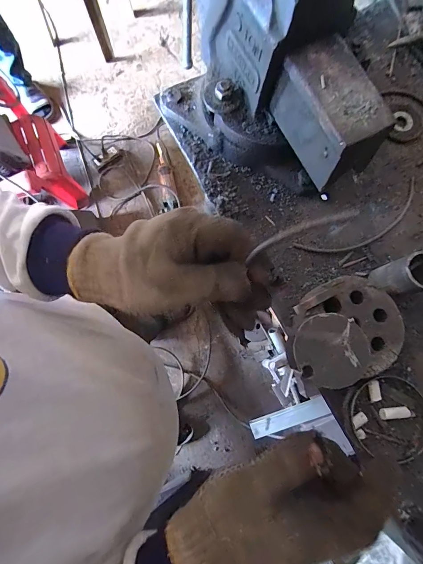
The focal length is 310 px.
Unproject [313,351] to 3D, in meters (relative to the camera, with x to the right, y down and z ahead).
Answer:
(0.098, 0.067, 0.297)

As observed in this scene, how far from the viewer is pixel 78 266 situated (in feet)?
0.760

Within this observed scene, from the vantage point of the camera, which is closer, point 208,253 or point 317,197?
point 208,253

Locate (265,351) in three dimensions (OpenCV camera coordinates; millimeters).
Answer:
(208, 268, 1193)

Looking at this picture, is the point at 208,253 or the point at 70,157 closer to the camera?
the point at 208,253

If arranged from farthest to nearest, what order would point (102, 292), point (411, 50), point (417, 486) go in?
point (411, 50), point (417, 486), point (102, 292)

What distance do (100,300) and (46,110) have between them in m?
1.542

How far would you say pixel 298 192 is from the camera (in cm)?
40.9

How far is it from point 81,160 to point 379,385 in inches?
56.27

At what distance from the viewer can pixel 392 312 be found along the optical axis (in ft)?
1.113

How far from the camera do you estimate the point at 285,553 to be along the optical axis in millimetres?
197

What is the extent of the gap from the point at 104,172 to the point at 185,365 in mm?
903

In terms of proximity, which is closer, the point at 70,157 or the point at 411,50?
the point at 411,50

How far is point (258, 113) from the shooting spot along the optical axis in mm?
361

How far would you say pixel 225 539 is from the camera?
7.79 inches

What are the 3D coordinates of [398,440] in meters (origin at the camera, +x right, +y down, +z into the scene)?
(0.210, 0.178, 0.349)

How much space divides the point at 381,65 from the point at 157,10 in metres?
1.566

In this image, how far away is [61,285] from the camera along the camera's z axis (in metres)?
0.262

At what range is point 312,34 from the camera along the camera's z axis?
285 mm

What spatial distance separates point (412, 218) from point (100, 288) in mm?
405

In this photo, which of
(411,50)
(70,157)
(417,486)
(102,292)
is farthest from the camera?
(70,157)

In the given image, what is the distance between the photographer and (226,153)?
401 mm

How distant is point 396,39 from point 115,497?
64.7 centimetres
